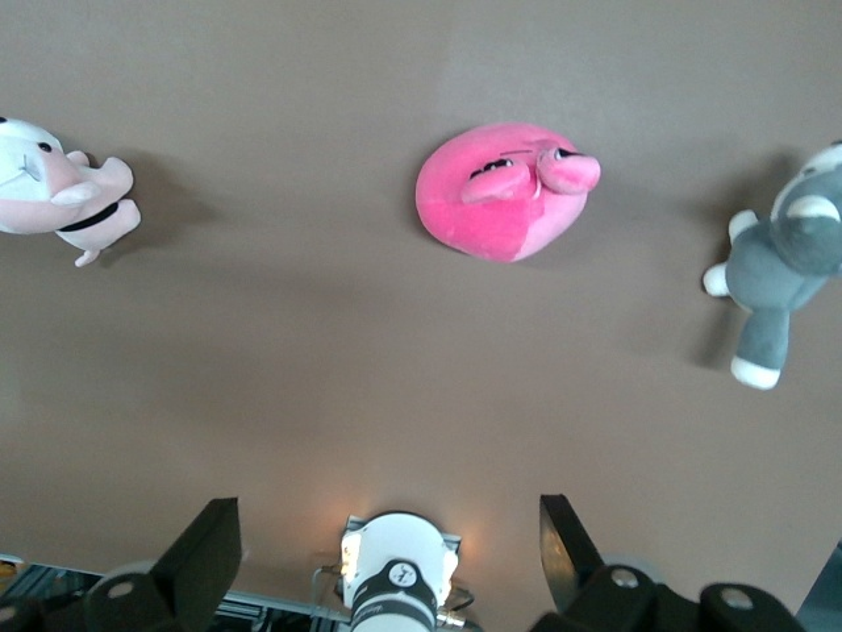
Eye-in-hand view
Q1. For alignment with the pink toy at pixel [499, 192], how much vertical motion in the tool frame does the gripper need? Spell it out.
A1. up: one hundred thirty-six millimetres

Q2. Along the direction of approach, how far does the pink toy at pixel [499, 192] lie ahead of the tips? Spell it out.
A2. three hundred millimetres

Q3. Align with the pink toy at pixel [499, 192]: left or right?
A3. right

